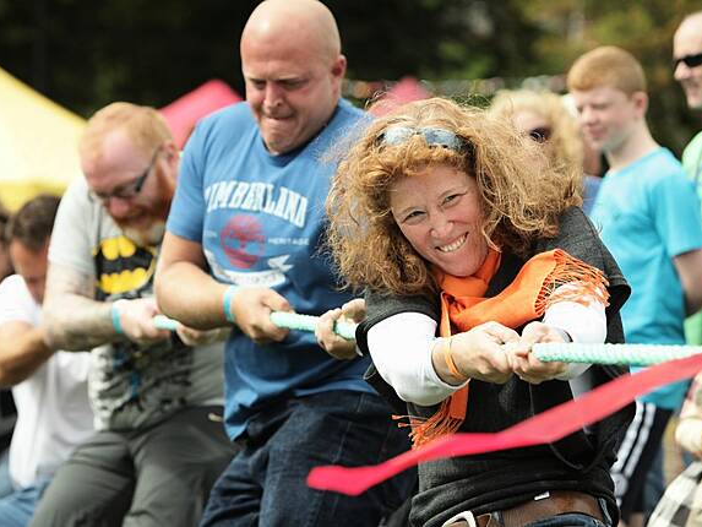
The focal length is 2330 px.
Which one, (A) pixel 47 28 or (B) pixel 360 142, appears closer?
(B) pixel 360 142

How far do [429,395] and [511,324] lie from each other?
0.79 ft

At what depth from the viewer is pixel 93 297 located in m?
8.54

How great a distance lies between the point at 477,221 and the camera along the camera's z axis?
521 centimetres

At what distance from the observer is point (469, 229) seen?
5.20m

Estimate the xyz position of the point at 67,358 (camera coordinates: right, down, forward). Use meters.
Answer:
(-1.19, 0.40, 9.83)

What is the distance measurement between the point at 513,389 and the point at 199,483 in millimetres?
3070

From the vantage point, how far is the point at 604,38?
103ft

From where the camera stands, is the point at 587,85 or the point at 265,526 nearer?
the point at 265,526

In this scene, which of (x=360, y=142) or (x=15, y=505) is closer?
(x=360, y=142)

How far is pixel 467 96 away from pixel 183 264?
1.69 m

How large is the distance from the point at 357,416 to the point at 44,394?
10.9 feet

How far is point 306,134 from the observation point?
22.7 feet

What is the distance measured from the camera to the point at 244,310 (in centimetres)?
657

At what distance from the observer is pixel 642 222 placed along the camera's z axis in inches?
365

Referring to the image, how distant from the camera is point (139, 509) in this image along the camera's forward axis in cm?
795

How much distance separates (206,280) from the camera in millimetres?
7092

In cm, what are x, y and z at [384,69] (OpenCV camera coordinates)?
(47, -277, 3324)

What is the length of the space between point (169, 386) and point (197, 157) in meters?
1.36

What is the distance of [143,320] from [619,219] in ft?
7.76

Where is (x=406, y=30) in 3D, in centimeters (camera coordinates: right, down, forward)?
(81, -341, 3407)

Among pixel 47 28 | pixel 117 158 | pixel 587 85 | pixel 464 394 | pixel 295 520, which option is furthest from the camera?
pixel 47 28

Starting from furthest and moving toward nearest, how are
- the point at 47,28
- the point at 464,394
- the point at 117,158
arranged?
the point at 47,28 → the point at 117,158 → the point at 464,394
